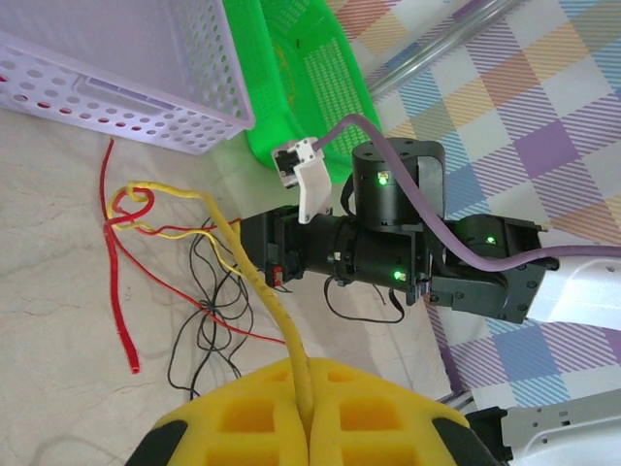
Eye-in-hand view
Q: Is the point at (382, 20) at less than 190 cm from the camera? True or false?
A: true
Q: Determine whether the point at (408, 48) is positioned at a distance of less than 60 cm from the camera. True or false?
A: false
Q: Would the point at (115, 354) be more than 11 cm from the camera in this shot? True or false?
A: true
Q: How far away does the point at (101, 360) sit from the point where this was shot, in cm? A rough figure will do. Leave out the unit.
A: 27
